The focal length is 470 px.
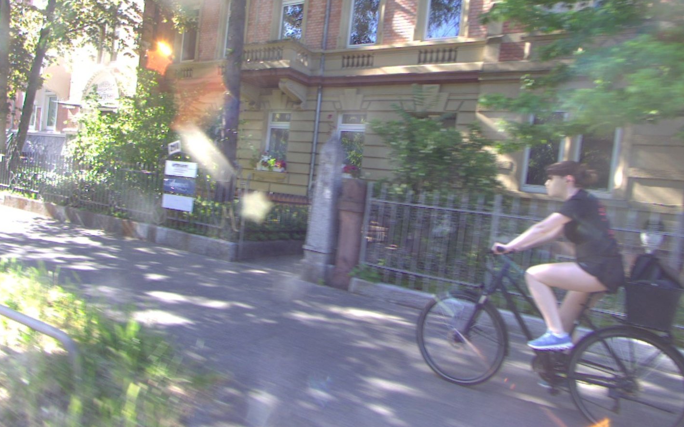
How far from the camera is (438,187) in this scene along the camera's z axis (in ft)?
24.1

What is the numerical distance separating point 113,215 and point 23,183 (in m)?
4.44

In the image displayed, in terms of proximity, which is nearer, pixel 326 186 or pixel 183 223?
pixel 326 186

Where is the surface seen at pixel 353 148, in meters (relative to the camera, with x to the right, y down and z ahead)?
(0.32, -1.88, 14.21)

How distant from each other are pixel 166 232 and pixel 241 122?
17.0 ft

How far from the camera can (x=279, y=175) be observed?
14.1m

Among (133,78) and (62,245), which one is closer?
(62,245)

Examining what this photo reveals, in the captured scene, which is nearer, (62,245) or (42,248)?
(42,248)

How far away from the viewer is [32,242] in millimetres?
7424

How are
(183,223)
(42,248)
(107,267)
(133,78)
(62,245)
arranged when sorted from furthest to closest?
(133,78) → (183,223) → (62,245) → (42,248) → (107,267)

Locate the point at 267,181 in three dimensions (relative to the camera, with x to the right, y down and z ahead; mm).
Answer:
(-2329, -965, 14560)

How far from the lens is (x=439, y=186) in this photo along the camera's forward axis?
731 cm

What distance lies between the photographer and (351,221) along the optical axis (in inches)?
247

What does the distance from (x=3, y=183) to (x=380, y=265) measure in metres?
11.0

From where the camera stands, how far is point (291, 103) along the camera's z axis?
14.2 metres

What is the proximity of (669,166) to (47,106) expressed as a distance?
2478cm

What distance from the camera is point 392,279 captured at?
6280 mm

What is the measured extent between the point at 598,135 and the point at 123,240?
308 inches

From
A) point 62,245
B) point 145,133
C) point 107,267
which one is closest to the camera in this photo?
point 107,267

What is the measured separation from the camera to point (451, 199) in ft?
19.0

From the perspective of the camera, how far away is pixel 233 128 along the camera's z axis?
1055 centimetres

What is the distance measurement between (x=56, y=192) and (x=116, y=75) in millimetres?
7412

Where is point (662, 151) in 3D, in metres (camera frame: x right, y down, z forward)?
(6.17, -1.16, 9.58)
